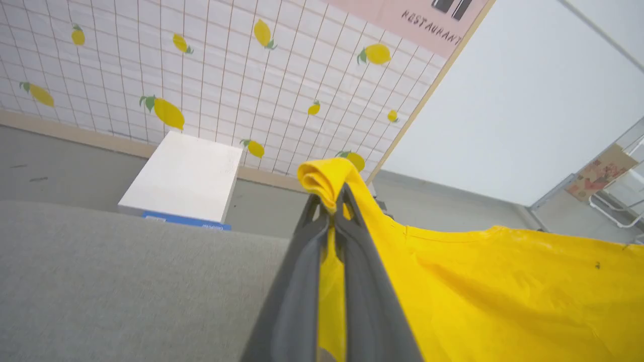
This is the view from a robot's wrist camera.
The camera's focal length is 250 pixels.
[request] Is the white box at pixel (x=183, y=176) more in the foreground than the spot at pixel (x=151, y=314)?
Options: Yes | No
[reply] No
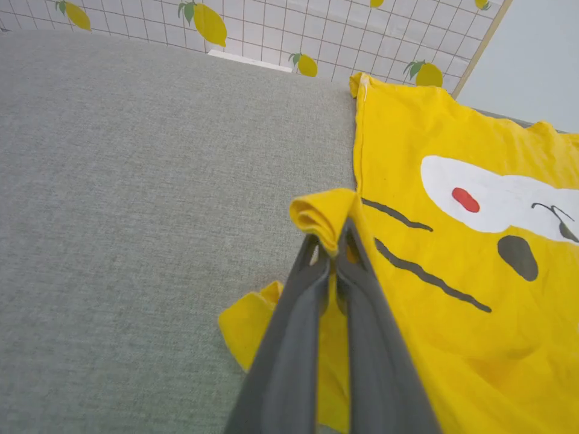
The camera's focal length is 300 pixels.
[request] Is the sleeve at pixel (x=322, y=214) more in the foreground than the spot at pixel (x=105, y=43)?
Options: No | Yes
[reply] Yes
